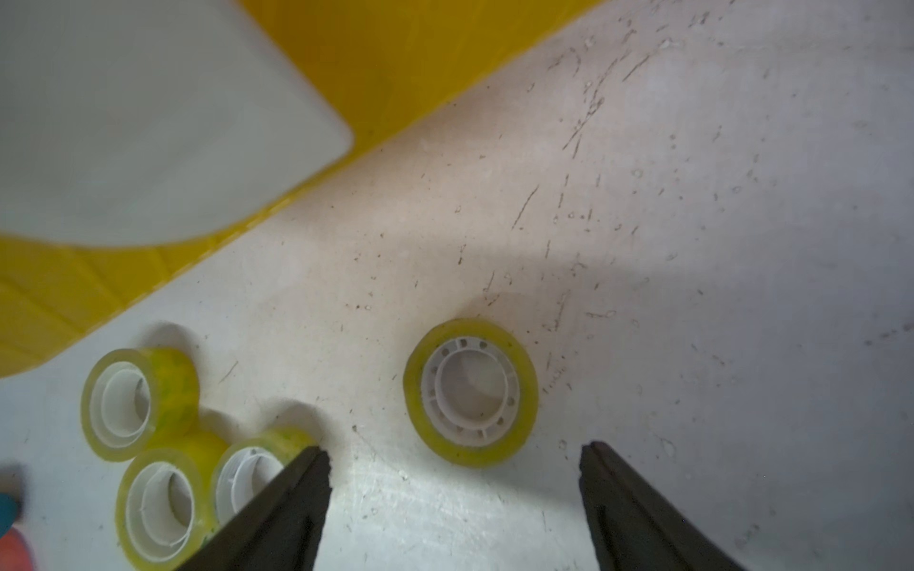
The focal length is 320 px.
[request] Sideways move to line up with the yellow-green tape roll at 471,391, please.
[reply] right 0.7cm
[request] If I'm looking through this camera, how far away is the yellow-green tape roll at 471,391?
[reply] approximately 13.1cm
